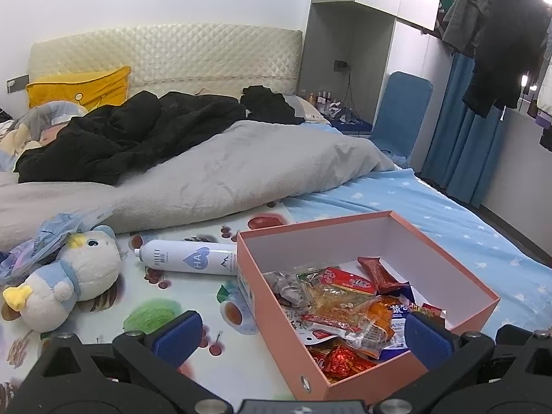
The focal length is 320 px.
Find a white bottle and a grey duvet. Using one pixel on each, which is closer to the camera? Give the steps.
White bottle: pixel (188, 261), depth ≈ 54.7 cm
Grey duvet: pixel (221, 175), depth ≈ 76.1 cm
Comparison: 54.7 < 76.1
Answer: white bottle
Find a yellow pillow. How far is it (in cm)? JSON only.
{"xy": [83, 87], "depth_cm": 124.9}
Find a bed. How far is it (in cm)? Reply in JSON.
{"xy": [464, 230], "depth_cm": 87.9}
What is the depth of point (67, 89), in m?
1.201
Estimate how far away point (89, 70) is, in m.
1.298
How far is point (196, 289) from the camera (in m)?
0.544
